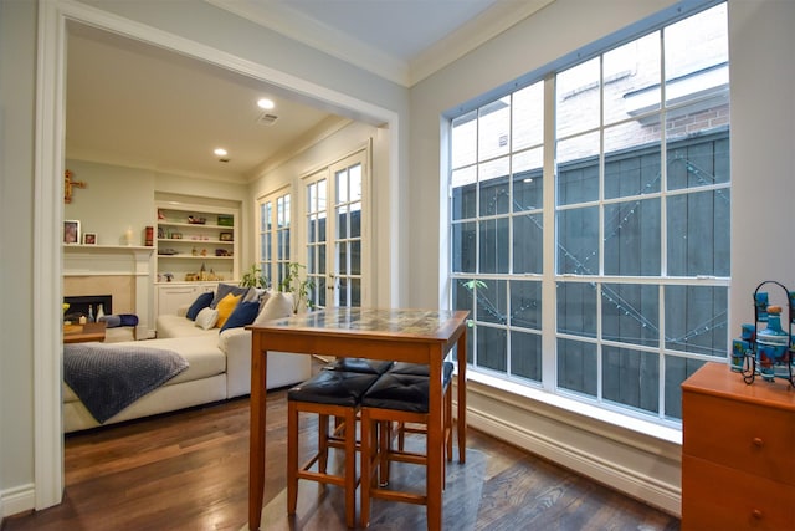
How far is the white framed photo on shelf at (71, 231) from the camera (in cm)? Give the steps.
Opposite edges: (72, 220), (72, 244)
Actual size ≈ 32.8 cm
Apparent size = 244 - 220 = 24 px
Focal length ≈ 360 px
Depth = focal length · actual size / apparent size = 360 · 32.8 / 24 = 492.0 cm
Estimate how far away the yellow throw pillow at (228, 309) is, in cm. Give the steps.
Opposite edges: (238, 294), (215, 327)
Actual size ≈ 44.2 cm
Apparent size = √((238 - 215)² + (327 - 294)²) = 40 px
Depth = focal length · actual size / apparent size = 360 · 44.2 / 40 = 397.8 cm
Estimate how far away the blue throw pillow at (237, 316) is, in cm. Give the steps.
Opposite edges: (220, 331), (259, 302)
Actual size ≈ 44.9 cm
Apparent size = √((259 - 220)² + (331 - 302)²) = 49 px
Depth = focal length · actual size / apparent size = 360 · 44.9 / 49 = 329.9 cm
